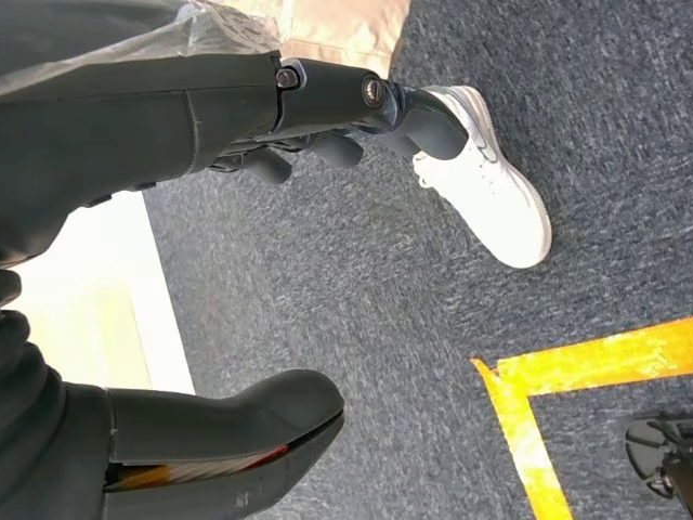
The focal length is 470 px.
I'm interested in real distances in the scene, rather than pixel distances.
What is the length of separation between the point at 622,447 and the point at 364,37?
1.914 feet

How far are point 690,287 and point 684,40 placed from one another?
0.262 m

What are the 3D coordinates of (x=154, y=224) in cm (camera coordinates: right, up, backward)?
(-59.7, 10.9, -144.0)

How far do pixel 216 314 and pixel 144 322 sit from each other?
0.326 m

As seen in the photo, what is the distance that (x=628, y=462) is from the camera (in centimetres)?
58.3

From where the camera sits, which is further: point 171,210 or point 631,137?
point 171,210

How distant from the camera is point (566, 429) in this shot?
0.635m

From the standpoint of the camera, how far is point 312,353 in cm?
100.2

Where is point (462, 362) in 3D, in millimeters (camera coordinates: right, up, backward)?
(183, -162, -744)

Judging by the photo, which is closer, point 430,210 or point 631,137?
point 631,137

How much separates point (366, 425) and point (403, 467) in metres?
0.103

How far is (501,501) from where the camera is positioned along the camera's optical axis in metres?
0.728

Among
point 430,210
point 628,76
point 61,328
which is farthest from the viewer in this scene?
point 61,328

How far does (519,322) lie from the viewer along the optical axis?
2.188 ft

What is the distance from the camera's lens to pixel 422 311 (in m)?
0.785

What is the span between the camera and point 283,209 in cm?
100.6

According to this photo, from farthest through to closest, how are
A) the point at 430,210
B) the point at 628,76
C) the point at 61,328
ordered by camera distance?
1. the point at 61,328
2. the point at 430,210
3. the point at 628,76

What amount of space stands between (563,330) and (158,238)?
1.191m

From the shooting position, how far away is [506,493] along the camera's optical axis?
0.720 meters

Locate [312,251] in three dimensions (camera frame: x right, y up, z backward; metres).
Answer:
(-0.070, 0.016, -0.958)

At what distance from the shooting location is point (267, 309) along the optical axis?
3.575 feet

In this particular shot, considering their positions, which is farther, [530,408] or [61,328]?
[61,328]

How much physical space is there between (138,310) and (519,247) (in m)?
1.202
